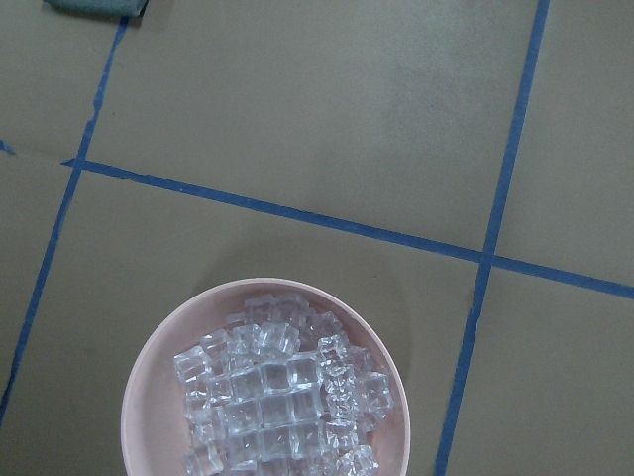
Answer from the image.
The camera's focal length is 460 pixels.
How far from the camera would you say point <93, 371> is? In cm, please. Just the number.
43.2
Find the distance between point <31, 126> and point <386, 271>. In cm, please. Just the number.
39.2
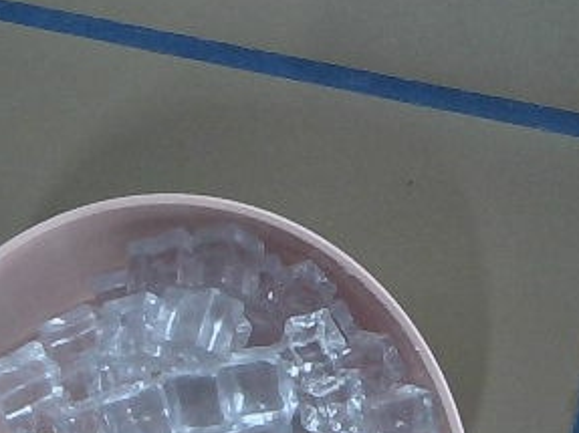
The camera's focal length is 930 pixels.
How far from the camera would you say point <547, 190> is? In cm, please. Just the number.
38.3
Find the distance between point <547, 190> and point <446, 228>. In cm, please. Just the number.
4.5
